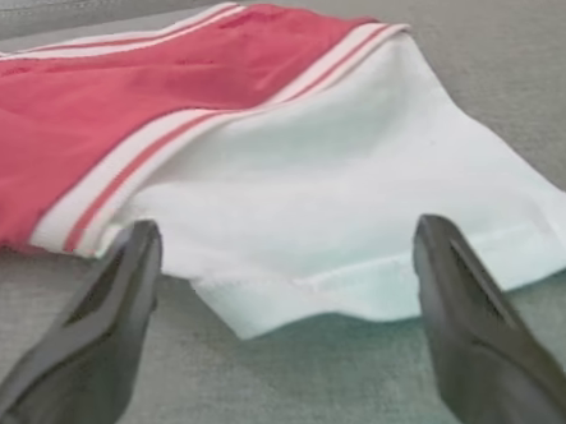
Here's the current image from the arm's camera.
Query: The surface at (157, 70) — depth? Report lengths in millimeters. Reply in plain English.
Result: The surface at (157, 70) lies at roughly 216 millimeters from the camera.
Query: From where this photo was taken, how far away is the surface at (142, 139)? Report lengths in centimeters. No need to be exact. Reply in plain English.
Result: From the lens, the surface at (142, 139) is about 18 centimeters away.
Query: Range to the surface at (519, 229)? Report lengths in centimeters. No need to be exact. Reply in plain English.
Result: In camera coordinates, the surface at (519, 229) has a depth of 17 centimeters.
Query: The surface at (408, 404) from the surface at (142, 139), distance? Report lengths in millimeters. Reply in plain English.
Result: The estimated distance from the surface at (142, 139) to the surface at (408, 404) is 104 millimeters.
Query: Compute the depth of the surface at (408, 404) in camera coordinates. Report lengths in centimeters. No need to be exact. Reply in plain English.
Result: Measured from the camera, the surface at (408, 404) is 14 centimeters away.
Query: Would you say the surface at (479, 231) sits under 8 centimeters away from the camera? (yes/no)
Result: no
